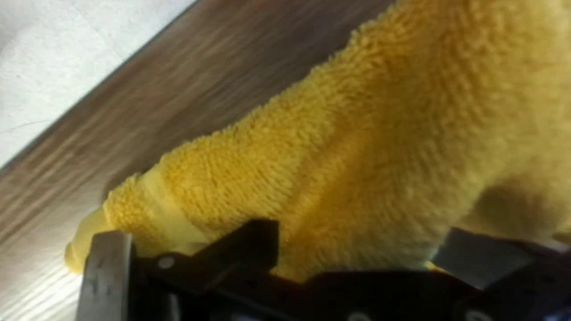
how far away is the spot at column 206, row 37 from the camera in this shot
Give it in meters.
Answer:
About 0.110 meters.
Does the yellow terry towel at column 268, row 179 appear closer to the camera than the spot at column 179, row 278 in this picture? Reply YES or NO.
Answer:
NO.
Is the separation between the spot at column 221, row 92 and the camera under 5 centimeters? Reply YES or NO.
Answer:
NO.
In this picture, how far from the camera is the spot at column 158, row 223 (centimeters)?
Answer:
About 12.4 centimeters.
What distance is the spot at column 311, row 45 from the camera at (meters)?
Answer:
About 0.112 meters.
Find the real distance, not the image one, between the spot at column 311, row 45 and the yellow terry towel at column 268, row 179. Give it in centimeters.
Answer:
About 4.9 centimeters.
